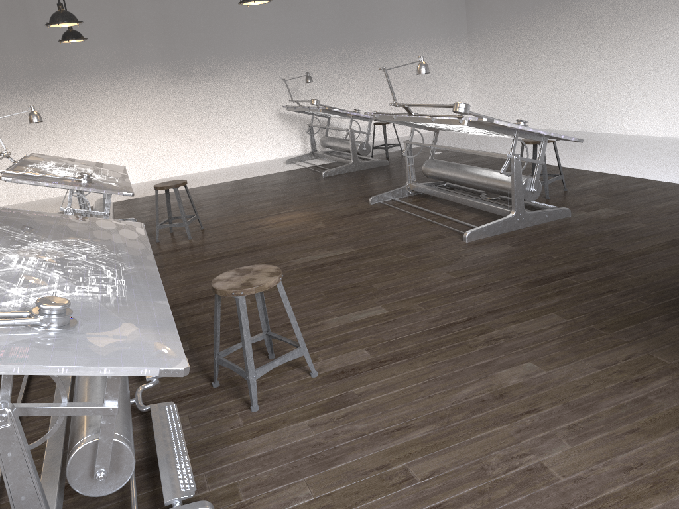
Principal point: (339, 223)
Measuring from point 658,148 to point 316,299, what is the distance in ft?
17.4

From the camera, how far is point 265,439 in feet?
7.50

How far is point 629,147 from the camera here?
721cm

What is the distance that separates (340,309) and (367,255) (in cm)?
98

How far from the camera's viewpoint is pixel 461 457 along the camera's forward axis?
204 cm

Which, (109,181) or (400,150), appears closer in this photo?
(109,181)

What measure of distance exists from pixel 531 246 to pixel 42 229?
3.06m

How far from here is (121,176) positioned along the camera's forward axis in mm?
5443

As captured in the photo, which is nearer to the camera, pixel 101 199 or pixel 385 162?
pixel 101 199

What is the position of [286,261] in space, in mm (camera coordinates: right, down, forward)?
(-400, 286, 4457)

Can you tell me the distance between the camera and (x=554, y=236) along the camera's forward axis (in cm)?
426

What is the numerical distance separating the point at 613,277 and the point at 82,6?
838 cm

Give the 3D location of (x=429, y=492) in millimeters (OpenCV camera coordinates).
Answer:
(290, 867, 1893)

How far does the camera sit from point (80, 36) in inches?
255

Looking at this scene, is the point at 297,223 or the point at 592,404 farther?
the point at 297,223

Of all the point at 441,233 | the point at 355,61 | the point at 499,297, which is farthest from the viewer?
the point at 355,61

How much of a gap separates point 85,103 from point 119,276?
25.0ft

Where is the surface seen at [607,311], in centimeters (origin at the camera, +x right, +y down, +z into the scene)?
(136, 45, 298)

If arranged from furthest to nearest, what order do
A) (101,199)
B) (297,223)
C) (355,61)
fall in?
(355,61)
(101,199)
(297,223)

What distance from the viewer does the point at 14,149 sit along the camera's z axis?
8762mm

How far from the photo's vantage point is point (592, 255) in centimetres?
378

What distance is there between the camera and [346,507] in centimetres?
188

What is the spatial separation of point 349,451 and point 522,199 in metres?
2.88
